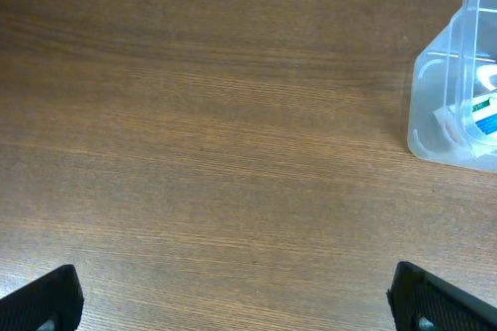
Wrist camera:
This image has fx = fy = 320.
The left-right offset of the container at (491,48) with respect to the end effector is 23.9 cm right.
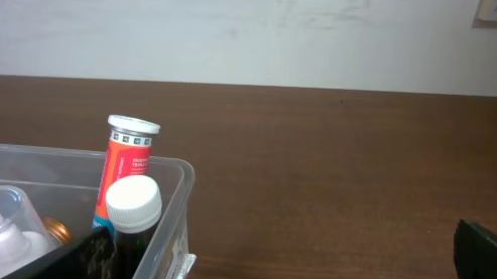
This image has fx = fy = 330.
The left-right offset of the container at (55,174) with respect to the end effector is 17.0 cm left.
